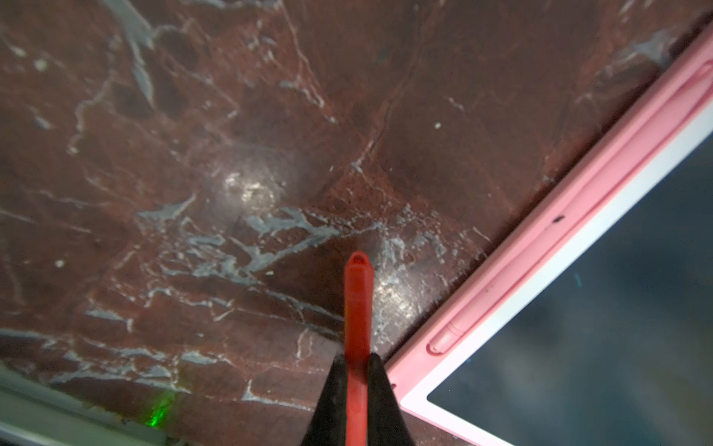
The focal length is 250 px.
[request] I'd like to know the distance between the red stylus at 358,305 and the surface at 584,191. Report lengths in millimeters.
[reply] Just about 85 mm.
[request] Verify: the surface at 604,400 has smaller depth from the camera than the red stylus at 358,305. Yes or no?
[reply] no
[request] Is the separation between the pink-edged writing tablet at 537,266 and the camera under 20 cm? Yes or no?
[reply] yes
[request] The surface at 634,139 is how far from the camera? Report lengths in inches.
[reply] 3.1 in.
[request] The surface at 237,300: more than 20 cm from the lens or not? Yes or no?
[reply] no
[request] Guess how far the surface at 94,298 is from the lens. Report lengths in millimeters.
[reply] Its depth is about 89 mm.
